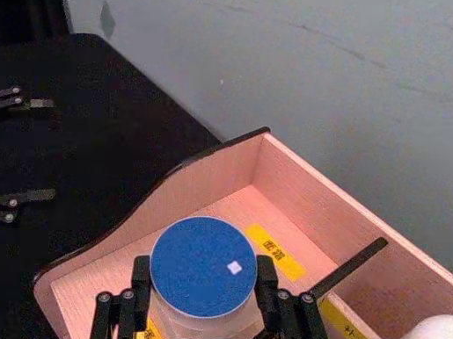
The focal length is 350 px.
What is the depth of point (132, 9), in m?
0.557
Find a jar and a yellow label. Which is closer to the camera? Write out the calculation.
Jar: at (200, 270), depth ≈ 15.3 cm
Yellow label: at (276, 248), depth ≈ 24.7 cm
Depths: 15.3 < 24.7
Answer: jar
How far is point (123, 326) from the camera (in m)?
0.124
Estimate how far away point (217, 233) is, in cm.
16.2
